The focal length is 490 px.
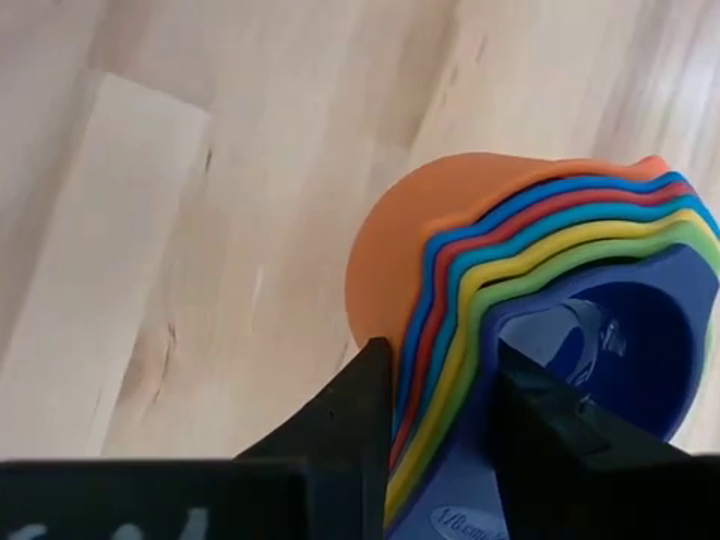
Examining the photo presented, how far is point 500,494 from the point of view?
8.8cm

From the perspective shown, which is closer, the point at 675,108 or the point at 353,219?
the point at 353,219

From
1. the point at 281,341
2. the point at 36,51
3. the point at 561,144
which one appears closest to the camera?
the point at 36,51

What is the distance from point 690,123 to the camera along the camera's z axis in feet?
1.02

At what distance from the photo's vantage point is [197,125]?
0.21 m

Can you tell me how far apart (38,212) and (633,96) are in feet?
1.05

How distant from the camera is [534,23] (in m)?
0.26

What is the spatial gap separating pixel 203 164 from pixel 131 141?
0.03 m

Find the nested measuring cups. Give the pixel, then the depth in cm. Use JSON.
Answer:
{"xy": [546, 285], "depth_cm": 8.8}

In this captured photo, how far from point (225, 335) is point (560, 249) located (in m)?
0.17

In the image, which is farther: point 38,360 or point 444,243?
point 38,360

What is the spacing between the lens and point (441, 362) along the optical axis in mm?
87

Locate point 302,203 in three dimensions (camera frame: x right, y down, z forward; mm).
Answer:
(-26, -31, 230)

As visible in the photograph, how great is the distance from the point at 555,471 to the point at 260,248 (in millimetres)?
180

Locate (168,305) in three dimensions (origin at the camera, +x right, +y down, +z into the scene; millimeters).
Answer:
(-82, 15, 215)

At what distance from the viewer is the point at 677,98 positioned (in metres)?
0.30

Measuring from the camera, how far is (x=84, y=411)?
0.685ft

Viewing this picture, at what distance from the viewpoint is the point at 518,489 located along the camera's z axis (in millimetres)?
79
